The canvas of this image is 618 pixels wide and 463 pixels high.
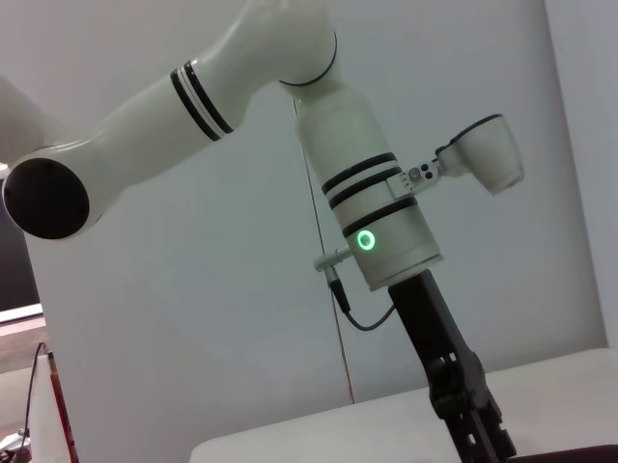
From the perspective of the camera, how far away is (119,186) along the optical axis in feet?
1.392

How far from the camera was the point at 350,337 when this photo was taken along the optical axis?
83.1 centimetres

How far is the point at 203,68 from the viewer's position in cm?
39.9

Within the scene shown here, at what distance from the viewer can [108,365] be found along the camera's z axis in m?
0.802

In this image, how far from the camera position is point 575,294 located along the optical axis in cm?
85.0

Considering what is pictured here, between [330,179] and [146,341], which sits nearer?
[330,179]

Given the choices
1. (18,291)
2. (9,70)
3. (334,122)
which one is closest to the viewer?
(334,122)

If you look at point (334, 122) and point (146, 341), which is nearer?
point (334, 122)

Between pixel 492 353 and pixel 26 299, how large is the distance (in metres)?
4.225

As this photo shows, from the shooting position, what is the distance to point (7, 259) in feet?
14.010

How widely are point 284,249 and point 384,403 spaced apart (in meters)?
0.244

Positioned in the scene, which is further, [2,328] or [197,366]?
[2,328]

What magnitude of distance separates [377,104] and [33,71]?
1.479 ft

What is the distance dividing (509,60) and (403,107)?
16.2cm

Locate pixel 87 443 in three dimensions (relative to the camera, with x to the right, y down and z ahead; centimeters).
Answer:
(-31.0, 28.6, 80.4)

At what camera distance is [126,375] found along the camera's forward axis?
0.806 m

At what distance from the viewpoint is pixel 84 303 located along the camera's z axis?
79.3cm

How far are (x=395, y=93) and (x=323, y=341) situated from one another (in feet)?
1.187

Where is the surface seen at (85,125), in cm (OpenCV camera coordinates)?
(-30.0, -14.1, 77.0)

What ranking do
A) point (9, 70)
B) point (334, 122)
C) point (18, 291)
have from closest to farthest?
point (334, 122), point (9, 70), point (18, 291)

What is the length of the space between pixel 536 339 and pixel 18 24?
0.819m

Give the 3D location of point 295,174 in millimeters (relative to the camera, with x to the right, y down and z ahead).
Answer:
(-26, -82, 806)

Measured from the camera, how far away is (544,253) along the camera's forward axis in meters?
0.841
